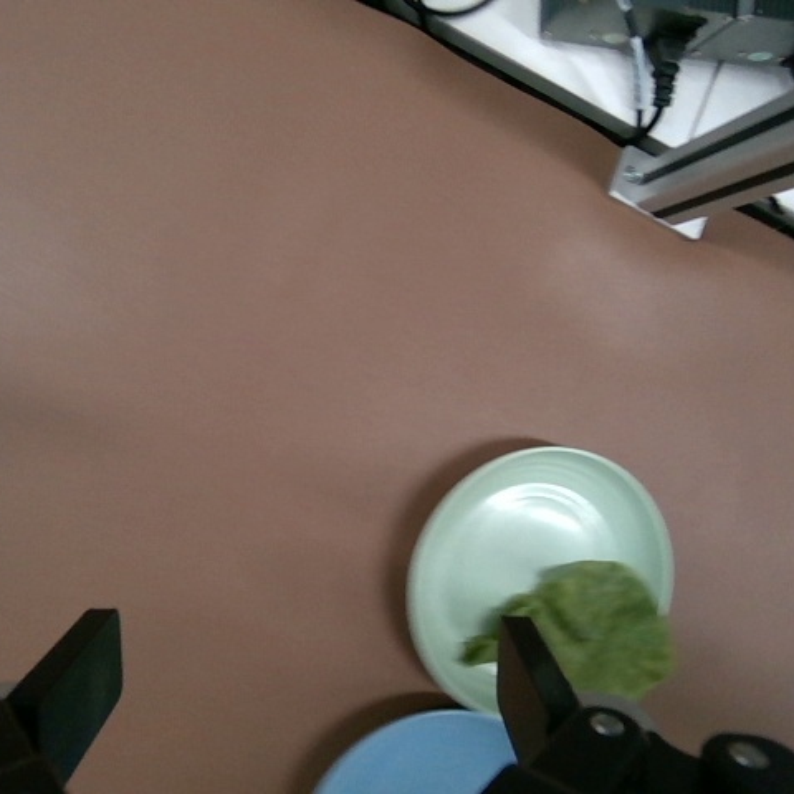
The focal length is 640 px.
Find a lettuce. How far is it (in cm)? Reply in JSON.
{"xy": [597, 617], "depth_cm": 46.3}
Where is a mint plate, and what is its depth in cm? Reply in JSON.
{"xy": [520, 526], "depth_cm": 46.4}
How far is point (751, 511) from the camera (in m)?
0.508
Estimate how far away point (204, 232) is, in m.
0.418
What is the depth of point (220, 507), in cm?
42.9
